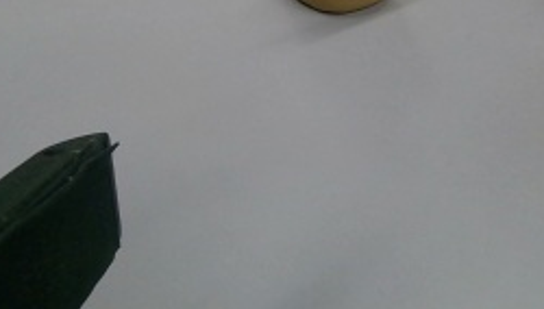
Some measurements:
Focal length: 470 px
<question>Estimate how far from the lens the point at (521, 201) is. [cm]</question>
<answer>I'd estimate 21.2 cm.</answer>
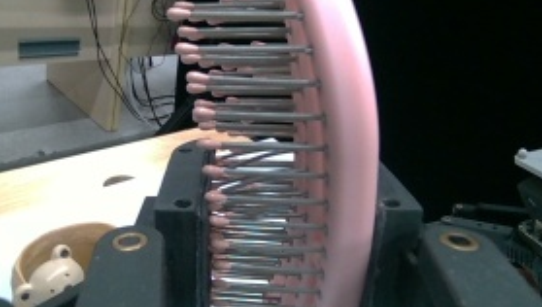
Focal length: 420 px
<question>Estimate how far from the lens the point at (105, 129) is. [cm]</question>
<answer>I'd estimate 172.2 cm.</answer>
